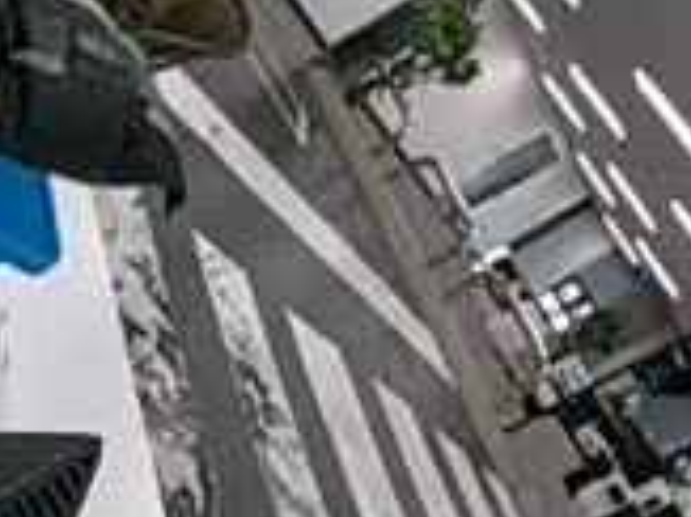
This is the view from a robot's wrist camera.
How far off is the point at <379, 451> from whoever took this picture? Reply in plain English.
The depth is 4.14 m.
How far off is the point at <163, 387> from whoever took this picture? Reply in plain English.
The depth is 2.59 m.
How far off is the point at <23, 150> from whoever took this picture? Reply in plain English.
The depth is 0.32 m.
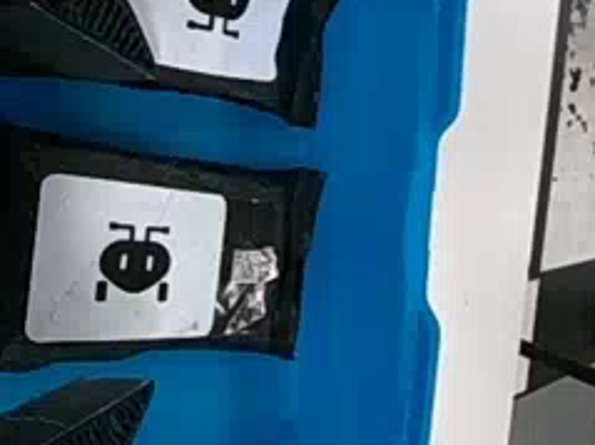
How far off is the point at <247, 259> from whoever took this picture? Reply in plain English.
The depth is 0.23 m.
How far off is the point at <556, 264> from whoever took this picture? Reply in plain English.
The depth is 1.78 m.
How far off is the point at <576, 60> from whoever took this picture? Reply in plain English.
The depth is 1.62 m.
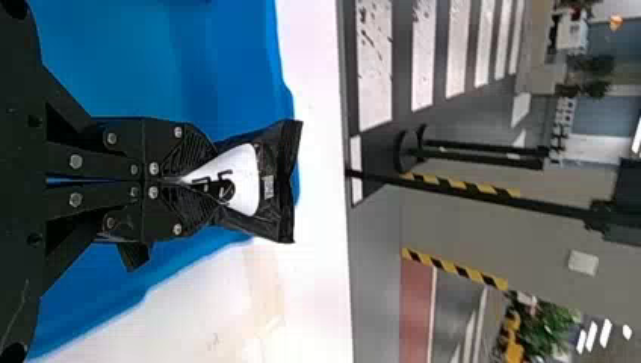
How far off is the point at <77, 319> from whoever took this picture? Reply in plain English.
The depth is 0.19 m.
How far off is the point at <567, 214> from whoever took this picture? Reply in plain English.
The depth is 1.24 m.
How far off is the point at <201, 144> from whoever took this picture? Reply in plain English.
The depth is 0.17 m.
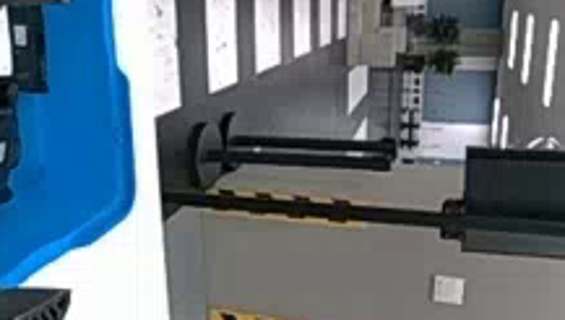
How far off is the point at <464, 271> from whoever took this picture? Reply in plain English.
The depth is 2.48 m.
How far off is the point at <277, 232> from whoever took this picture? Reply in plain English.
The depth is 2.68 m.
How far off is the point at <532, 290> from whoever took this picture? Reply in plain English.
The depth is 2.42 m.
